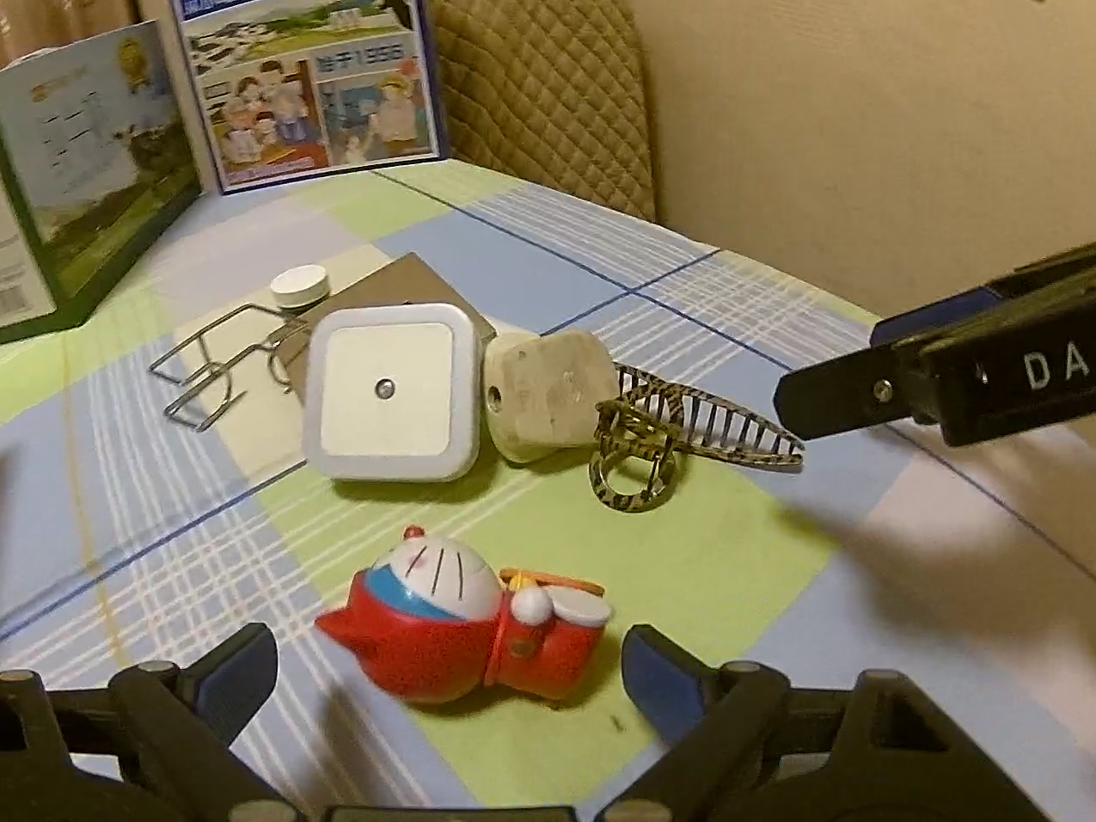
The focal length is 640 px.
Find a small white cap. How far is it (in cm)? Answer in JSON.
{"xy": [297, 289], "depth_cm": 31.4}
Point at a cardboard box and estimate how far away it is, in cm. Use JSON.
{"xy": [39, 180], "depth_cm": 34.0}
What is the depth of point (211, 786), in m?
0.065
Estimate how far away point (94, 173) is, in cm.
40.2
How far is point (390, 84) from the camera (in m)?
0.486
